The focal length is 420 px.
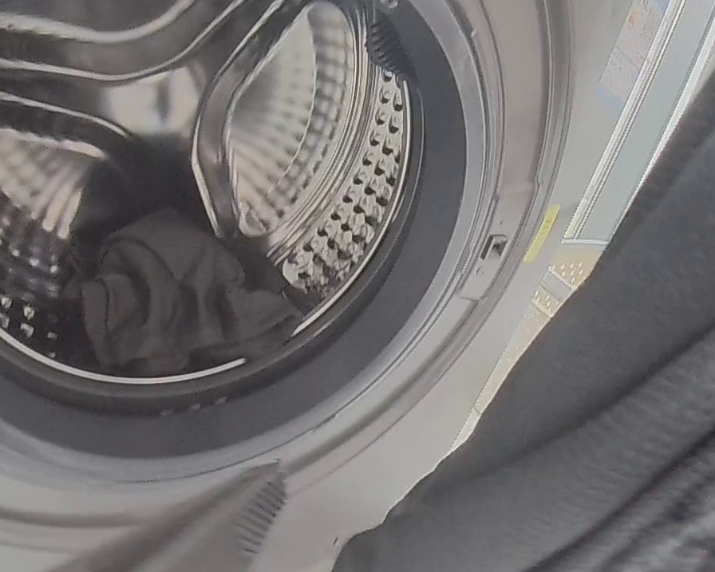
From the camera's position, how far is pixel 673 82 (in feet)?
4.495

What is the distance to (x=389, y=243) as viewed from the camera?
32.7cm

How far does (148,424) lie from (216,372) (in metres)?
0.070

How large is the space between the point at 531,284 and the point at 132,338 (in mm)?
340

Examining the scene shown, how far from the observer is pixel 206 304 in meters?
0.321

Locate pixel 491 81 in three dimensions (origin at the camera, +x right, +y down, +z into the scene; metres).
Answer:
(0.072, -0.116, 0.209)

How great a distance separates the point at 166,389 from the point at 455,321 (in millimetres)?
232

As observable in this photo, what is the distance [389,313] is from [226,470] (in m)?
0.162

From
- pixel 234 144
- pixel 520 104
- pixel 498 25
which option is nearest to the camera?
pixel 498 25

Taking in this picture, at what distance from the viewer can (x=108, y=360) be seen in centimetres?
28.7

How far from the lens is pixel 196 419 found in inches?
11.58

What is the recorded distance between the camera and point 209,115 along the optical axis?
407mm

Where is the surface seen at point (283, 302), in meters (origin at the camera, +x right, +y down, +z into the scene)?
(-0.063, 0.014, 0.356)

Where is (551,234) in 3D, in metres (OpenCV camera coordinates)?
(0.170, -0.045, 0.336)

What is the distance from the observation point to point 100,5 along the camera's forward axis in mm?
294

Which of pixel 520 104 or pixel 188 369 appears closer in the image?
pixel 520 104

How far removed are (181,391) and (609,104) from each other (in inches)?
15.79

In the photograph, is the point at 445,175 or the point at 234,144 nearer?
the point at 445,175

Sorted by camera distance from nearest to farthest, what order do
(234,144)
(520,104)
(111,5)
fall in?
(520,104) < (111,5) < (234,144)

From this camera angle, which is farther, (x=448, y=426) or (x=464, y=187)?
(x=448, y=426)

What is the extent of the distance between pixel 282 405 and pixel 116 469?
0.123 m

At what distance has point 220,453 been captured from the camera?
0.897 ft

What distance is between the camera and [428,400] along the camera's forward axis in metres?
0.380
